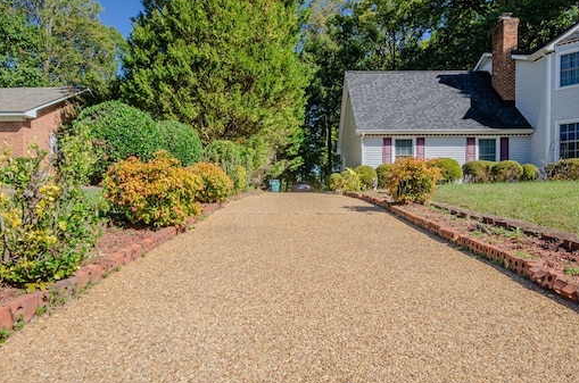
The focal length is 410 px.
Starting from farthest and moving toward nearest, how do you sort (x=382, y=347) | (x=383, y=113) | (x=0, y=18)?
(x=0, y=18) → (x=383, y=113) → (x=382, y=347)

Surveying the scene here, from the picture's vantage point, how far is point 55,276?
11.5 feet

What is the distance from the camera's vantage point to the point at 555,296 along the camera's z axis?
365 centimetres

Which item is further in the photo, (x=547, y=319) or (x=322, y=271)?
(x=322, y=271)

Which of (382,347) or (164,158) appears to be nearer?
(382,347)

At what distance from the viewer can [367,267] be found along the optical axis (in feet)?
15.4

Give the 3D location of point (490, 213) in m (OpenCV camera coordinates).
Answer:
(3.61, 0.39, 7.33)

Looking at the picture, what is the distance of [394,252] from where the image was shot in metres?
5.41

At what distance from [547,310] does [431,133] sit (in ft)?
53.3

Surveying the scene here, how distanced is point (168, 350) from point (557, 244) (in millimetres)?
4552

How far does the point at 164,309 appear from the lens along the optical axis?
338 cm

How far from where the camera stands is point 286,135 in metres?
21.5

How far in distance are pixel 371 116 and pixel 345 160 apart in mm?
5232

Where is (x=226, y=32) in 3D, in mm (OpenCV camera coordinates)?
(-2548, -6466, 16687)

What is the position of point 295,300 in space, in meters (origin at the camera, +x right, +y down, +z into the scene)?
(0.05, 0.97, 3.60)

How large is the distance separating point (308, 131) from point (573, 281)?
30.2 m

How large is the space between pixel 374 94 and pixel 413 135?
11.5 ft

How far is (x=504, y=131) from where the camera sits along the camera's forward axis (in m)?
18.3

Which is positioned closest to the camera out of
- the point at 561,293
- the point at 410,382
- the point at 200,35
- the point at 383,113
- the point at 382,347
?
the point at 410,382

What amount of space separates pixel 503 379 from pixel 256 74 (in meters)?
16.3

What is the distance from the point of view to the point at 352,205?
11.2m

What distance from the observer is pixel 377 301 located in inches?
140

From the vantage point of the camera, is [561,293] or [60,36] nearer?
[561,293]
